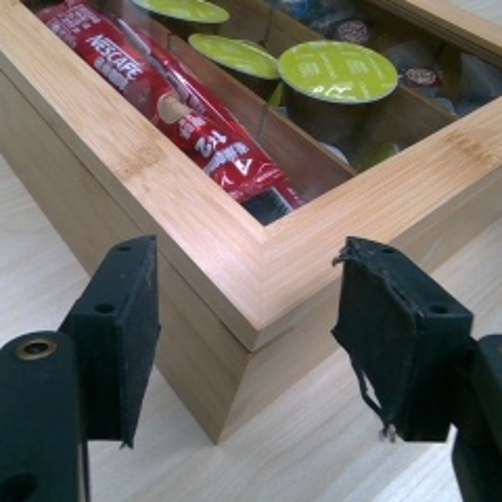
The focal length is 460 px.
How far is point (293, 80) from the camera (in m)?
0.196
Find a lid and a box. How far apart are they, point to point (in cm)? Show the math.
Lid: pixel (337, 72), depth ≈ 19.9 cm
Box: pixel (116, 185), depth ≈ 13.7 cm
Difference across the image ≈ 10.3 cm
Depth difference = 19.9 - 13.7 = 6.2 cm
Straight-line distance = √(difference across the image² + depth difference²) = √(10.3² + 6.2²) = 12.0 cm
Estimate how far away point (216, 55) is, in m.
0.209
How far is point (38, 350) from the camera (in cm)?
6.9
